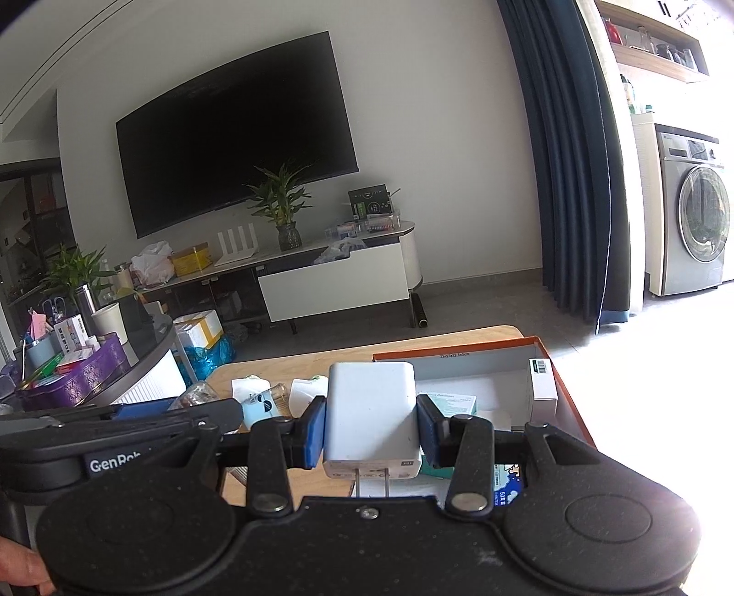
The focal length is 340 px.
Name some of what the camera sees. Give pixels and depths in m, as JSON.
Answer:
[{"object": "white plug-in charger", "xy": [371, 408], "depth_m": 0.120}, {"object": "round dark-topped counter", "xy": [151, 339], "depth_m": 0.710}]

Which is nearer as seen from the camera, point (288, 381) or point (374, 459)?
point (374, 459)

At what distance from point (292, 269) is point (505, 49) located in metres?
1.488

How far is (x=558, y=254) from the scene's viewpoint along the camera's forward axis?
4.199 feet

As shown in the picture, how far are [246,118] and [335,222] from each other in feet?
2.341

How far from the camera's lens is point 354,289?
1.329 metres

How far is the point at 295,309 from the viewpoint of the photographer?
1.374m

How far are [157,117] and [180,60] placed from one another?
370 mm

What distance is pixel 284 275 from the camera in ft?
4.304

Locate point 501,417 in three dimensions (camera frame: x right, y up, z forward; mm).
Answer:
(146, -105, 349)

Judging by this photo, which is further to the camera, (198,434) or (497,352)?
(497,352)

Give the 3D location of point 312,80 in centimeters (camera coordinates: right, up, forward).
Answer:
(-27.0, 114.4, 130.3)

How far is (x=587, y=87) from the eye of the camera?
76.1 centimetres

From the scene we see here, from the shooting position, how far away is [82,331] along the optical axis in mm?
595

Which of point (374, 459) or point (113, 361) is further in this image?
point (113, 361)

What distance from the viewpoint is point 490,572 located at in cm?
3.9

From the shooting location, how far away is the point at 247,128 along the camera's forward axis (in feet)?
4.577

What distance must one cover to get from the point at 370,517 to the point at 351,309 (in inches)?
69.11
